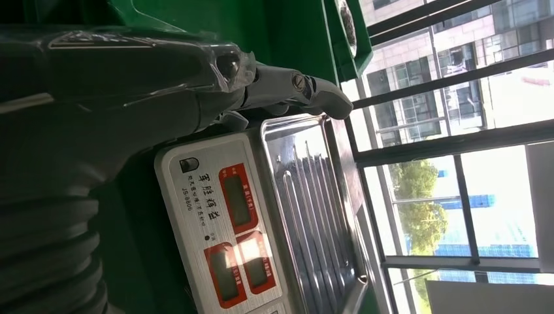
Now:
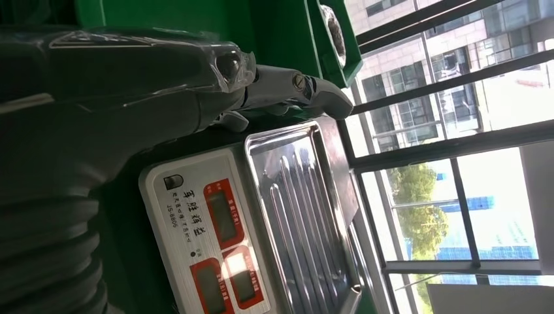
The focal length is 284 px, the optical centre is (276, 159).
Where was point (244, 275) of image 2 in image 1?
[257, 261]
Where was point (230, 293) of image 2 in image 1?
[243, 278]
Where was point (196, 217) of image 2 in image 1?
[211, 201]
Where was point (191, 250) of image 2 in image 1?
[205, 234]
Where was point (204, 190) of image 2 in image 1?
[220, 174]
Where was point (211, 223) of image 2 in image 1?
[226, 207]
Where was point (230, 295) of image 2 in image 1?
[243, 280]
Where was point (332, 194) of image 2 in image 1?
[341, 185]
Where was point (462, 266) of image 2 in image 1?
[461, 262]
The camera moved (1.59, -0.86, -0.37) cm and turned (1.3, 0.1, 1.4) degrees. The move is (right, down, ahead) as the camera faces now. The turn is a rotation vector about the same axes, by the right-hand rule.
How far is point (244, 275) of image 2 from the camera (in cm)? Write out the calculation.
Match in image 1: (257, 261)
Lens distortion: small
With the camera's turn undone = (257, 261) rotated by (-1.3, -0.1, -1.4) degrees = (259, 269)
Shift in x = 259 - 244 = 15 px
Pixels from centre = 259 - 276 = -17 px
Depth = (focal length × move right - pixels from centre × move ahead) / shift = (284 × 1.59 - (-17) × (-0.37)) / 15 = (451.56 - 6.29) / 15 = 445.27 / 15 = 29.7 cm
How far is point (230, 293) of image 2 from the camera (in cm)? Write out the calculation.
Match in image 1: (243, 278)
Lens distortion: small
With the camera's turn undone = (243, 278) rotated by (-1.3, -0.1, -1.4) degrees = (245, 286)
Shift in x = 245 - 230 = 15 px
Pixels from centre = 245 - 276 = -31 px
Depth = (focal length × move right - pixels from centre × move ahead) / shift = (284 × 1.59 - (-31) × (-0.37)) / 15 = (451.56 - 11.47) / 15 = 440.09 / 15 = 29.3 cm
